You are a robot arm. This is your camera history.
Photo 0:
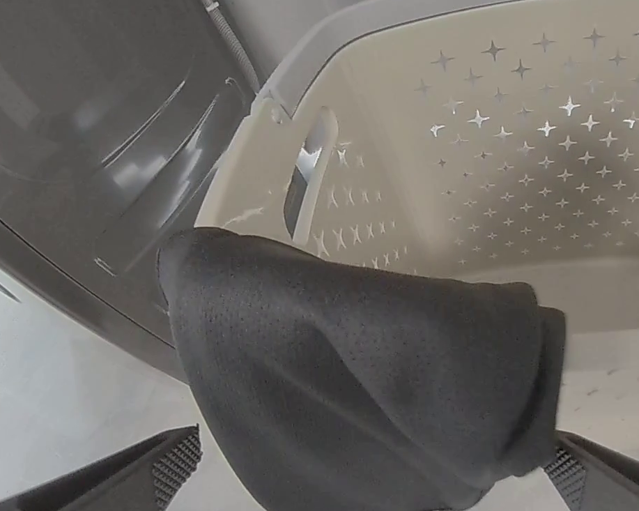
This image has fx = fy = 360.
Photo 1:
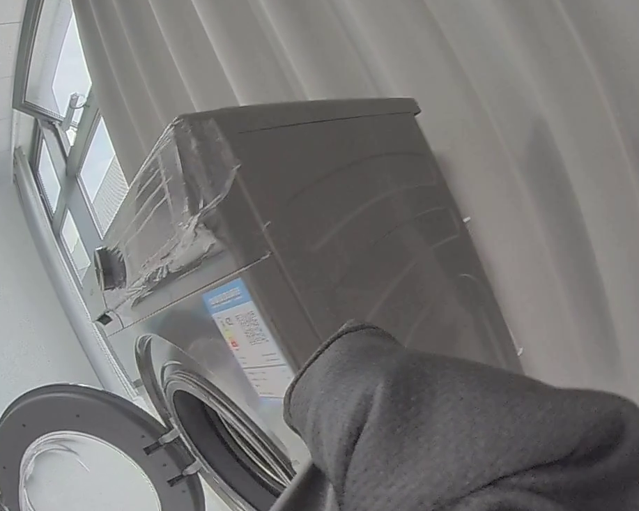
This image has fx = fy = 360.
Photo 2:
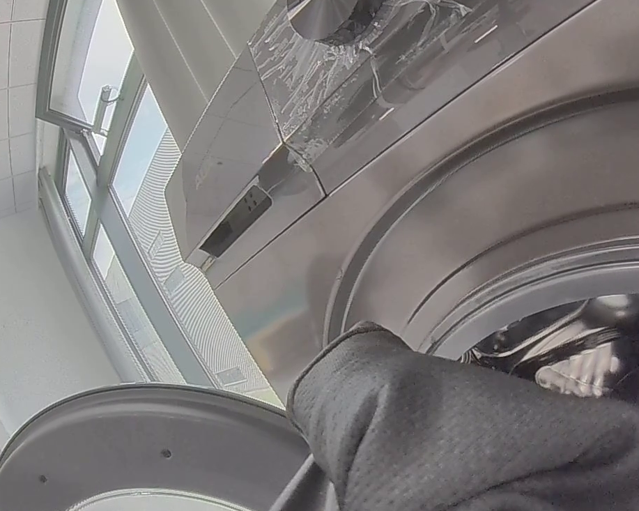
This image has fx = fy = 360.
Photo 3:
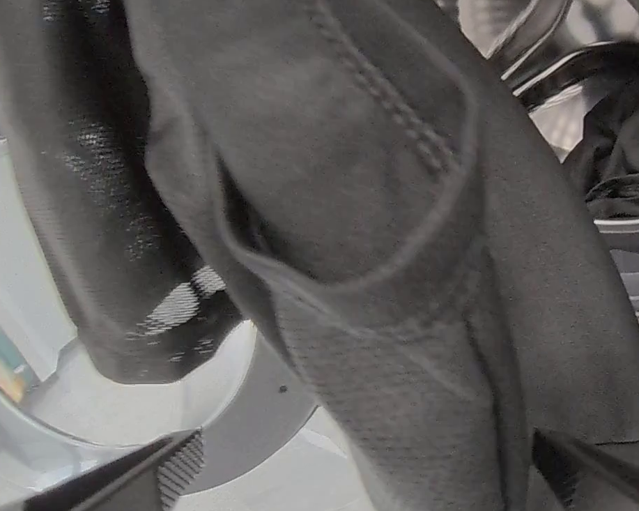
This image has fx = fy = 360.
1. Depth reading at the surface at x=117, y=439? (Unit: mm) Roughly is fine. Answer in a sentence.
From the lens, the surface at x=117, y=439 is about 314 millimeters away.
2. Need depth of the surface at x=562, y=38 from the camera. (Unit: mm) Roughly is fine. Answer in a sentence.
Along the camera's viewing axis, the surface at x=562, y=38 is 324 millimeters out.
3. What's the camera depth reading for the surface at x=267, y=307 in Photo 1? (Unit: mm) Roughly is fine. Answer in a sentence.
From the lens, the surface at x=267, y=307 in Photo 1 is about 263 millimeters away.
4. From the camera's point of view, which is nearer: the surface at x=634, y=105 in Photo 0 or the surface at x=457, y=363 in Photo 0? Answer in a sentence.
The nearer to the camera, of the surface at x=634, y=105 in Photo 0 and the surface at x=457, y=363 in Photo 0, is the surface at x=457, y=363 in Photo 0.
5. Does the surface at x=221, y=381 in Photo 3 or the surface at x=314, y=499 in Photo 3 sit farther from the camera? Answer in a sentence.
Of the surface at x=221, y=381 in Photo 3 and the surface at x=314, y=499 in Photo 3, the camera is farther from the surface at x=314, y=499 in Photo 3.
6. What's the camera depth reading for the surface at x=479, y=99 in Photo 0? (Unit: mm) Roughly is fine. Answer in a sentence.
The camera's distance to the surface at x=479, y=99 in Photo 0 comes out to 267 millimeters.
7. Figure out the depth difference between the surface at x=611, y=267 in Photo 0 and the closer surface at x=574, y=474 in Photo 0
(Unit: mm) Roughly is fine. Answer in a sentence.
Depth-wise, the surface at x=611, y=267 in Photo 0 exceeds the surface at x=574, y=474 in Photo 0 by 296 millimeters.
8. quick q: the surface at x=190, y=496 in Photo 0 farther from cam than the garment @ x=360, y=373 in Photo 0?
Yep.
